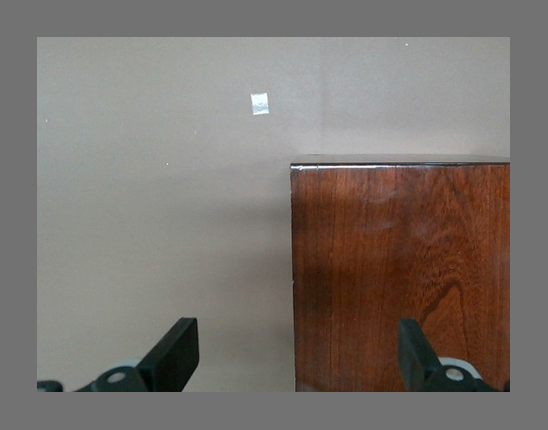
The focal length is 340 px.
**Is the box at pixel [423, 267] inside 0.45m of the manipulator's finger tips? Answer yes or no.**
Yes.

